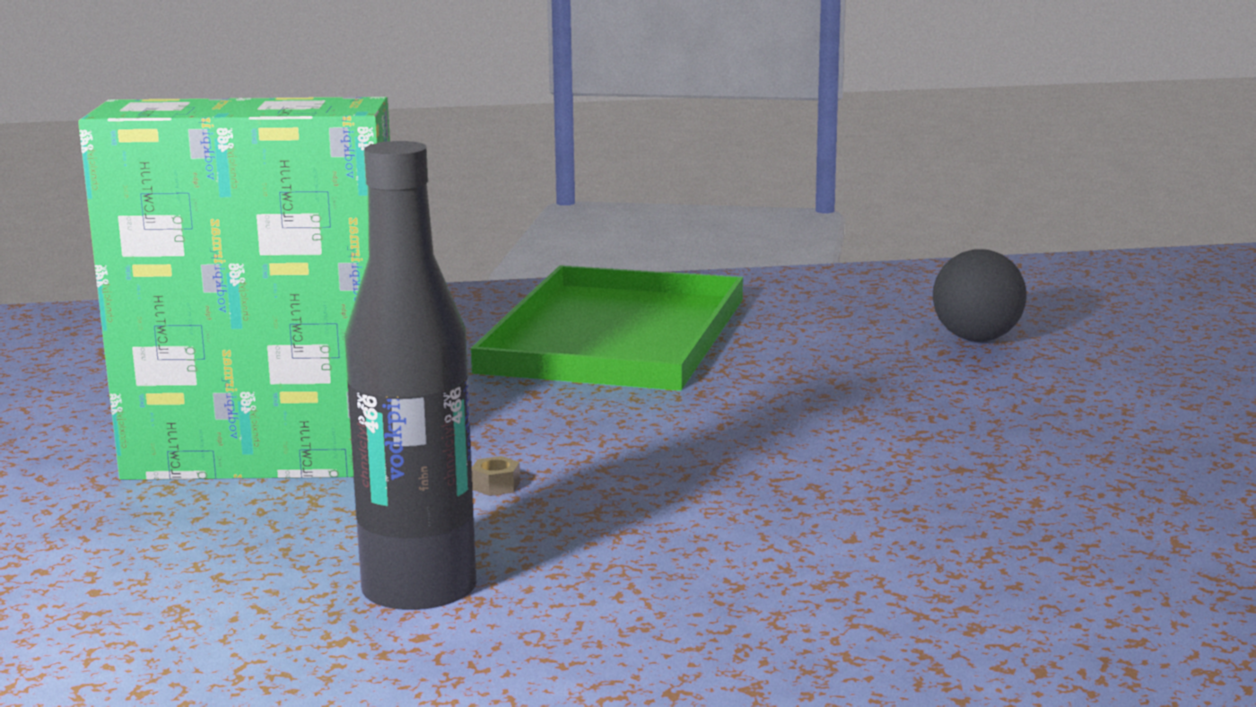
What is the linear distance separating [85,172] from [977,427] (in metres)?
0.56

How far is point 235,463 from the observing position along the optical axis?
105.0 cm

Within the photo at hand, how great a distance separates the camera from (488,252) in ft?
13.26

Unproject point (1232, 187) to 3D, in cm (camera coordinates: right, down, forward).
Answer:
(155.7, -42.9, 455.3)

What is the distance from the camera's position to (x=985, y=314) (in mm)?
1243

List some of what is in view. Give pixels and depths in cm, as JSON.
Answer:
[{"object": "box", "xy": [230, 279], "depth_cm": 101.3}, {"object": "nut", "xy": [495, 475], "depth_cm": 102.3}]

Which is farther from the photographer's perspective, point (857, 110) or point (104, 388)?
point (857, 110)

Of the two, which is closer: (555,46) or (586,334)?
(586,334)

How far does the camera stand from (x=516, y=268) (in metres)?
2.28

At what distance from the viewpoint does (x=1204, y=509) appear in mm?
998

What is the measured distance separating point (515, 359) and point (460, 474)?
33.5 cm

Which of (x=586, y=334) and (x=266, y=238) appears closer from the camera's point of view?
(x=266, y=238)

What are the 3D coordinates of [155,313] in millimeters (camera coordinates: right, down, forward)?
(-273, -23, 1020)

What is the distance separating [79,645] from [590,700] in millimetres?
257

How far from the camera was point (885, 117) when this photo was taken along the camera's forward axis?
542.9 cm

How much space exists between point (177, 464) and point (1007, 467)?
496mm

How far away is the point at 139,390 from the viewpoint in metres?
1.03

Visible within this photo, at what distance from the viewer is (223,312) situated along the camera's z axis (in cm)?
102.0
